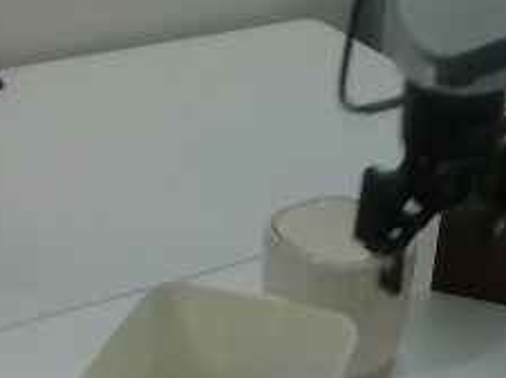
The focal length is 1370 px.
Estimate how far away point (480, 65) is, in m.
0.790
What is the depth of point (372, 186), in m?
0.974
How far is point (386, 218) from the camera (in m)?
0.976
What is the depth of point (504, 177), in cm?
106.3
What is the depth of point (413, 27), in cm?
79.7
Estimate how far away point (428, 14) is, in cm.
78.1
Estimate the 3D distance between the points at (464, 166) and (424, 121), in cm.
6.1
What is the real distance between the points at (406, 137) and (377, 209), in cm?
5.6
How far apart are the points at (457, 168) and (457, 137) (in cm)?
4.8
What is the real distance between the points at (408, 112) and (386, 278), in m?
0.126
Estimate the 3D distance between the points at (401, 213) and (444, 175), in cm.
4.2
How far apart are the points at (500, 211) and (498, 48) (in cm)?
28.6
